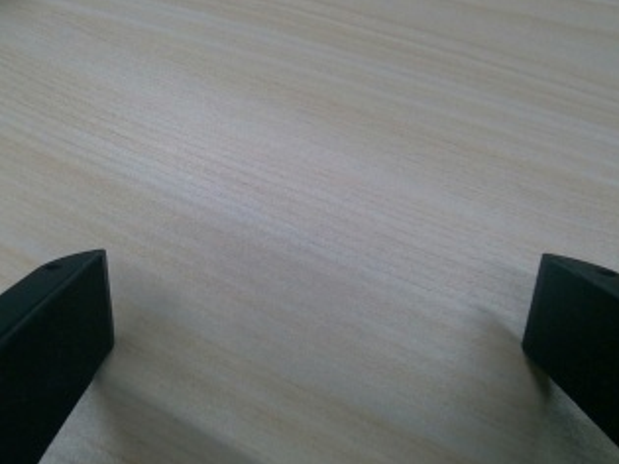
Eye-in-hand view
How far back from point (337,380) is point (509,20) along the optical axis? A rough figure will do.
0.06m
How far back from point (46,376) is point (56,67) along the optical axis? A rough figure will do.
0.07m
How far back from point (42,325) is point (386,32) along the optical axis? A rough figure will do.
0.09m
Tell me the distance from the viewpoint to point (52,402). A rough figure will do.
0.06m
Kindly provide the distance between point (46,376) and point (56,67). A rough figure will do.
0.11m
Report the point-to-point distance between point (52,402) and point (386,32). A rough figure will do.
0.14m
